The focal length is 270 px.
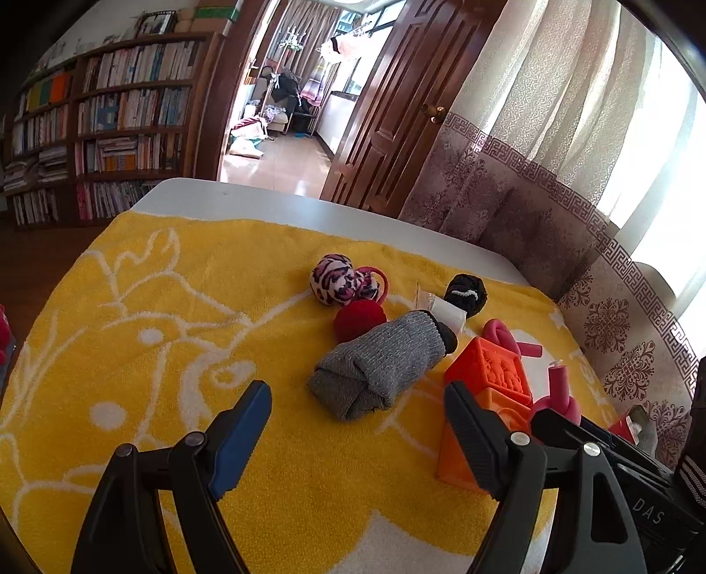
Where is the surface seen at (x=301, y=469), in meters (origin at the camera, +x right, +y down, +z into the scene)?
(-0.033, 0.092, 0.137)

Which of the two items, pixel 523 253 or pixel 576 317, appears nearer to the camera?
pixel 576 317

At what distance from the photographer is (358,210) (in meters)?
0.47

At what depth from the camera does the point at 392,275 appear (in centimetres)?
33.1

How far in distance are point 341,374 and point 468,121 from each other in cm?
76.0

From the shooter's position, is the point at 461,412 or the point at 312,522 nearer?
the point at 461,412

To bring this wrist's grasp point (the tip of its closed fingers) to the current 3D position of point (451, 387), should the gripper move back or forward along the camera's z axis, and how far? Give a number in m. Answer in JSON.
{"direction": "back", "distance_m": 0.023}

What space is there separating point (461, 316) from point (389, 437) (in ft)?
0.45

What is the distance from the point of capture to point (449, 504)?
0.14 metres

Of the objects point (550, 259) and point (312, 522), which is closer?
point (312, 522)

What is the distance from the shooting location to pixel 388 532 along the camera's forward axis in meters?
0.12

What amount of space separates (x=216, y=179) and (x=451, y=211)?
139.8 cm

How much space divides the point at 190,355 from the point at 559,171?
69.7 centimetres

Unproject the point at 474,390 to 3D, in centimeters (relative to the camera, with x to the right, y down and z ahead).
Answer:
(8.5, 5.8, 17.9)

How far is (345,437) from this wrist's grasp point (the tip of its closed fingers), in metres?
0.06

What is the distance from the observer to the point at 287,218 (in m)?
0.36

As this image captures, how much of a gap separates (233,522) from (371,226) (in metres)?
0.43

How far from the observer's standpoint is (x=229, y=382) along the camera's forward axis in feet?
0.53

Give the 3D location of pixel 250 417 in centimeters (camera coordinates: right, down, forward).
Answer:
(-4.0, 4.0, 9.0)

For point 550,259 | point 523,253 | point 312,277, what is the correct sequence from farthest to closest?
1. point 523,253
2. point 550,259
3. point 312,277

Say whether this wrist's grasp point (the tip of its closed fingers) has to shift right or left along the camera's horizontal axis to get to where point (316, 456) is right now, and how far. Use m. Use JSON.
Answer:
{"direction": "left", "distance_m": 0.025}

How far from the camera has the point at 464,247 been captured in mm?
539

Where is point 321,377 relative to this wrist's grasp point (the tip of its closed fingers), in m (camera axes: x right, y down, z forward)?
(-0.022, 0.007, 0.035)

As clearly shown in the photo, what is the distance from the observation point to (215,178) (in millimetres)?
1310

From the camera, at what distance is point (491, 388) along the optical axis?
167 mm

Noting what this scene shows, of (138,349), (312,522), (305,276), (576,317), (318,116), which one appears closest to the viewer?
(312,522)

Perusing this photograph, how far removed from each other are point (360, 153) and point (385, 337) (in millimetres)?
1357
